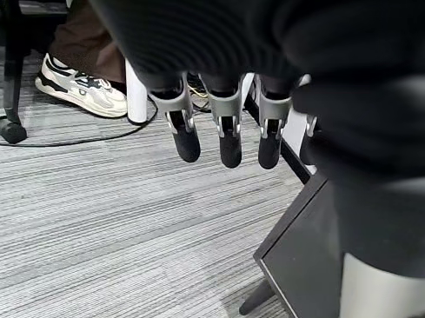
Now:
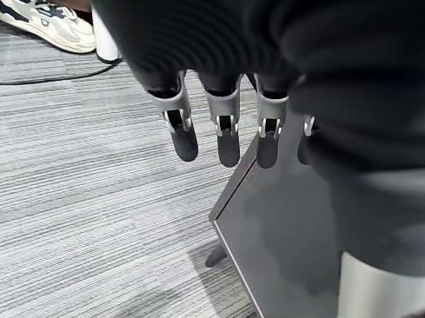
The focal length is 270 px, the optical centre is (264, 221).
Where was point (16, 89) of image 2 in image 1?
[54, 150]
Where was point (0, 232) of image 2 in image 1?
[31, 288]
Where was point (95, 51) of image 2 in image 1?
[126, 115]
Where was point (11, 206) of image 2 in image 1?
[44, 260]
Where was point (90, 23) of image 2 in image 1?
[124, 92]
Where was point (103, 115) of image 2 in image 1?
[134, 169]
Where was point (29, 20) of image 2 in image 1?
[68, 91]
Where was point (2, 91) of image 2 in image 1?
[39, 152]
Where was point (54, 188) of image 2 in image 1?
[87, 241]
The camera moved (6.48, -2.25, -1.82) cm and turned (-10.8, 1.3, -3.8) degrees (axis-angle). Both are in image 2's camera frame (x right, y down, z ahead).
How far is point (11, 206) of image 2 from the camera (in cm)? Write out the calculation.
Same point in image 1: (44, 260)
Lens distortion: small
With the camera's turn undone = (44, 260) rotated by (10.8, -1.3, 3.8) degrees = (34, 194)
Parallax in x = 34 - 11 = 23 px
Pixels from centre = 34 - 264 = -230 px
Depth = (focal length * move right - pixels from centre * move ahead) / parallax = (270 * 6.48 - (-230) * (-1.82)) / 23 = (1749.6 - 418.6) / 23 = 1331 / 23 = 57.9 cm
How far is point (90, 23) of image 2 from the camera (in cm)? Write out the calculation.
Same point in image 1: (124, 92)
Lens distortion: small
With the camera's turn undone = (124, 92) rotated by (10.8, -1.3, 3.8) degrees = (110, 9)
Parallax in x = 110 - 90 = 20 px
Pixels from centre = 110 - 264 = -154 px
Depth = (focal length * move right - pixels from centre * move ahead) / parallax = (270 * 6.48 - (-154) * (-1.82)) / 20 = (1749.6 - 280.28) / 20 = 1469.32 / 20 = 73.5 cm
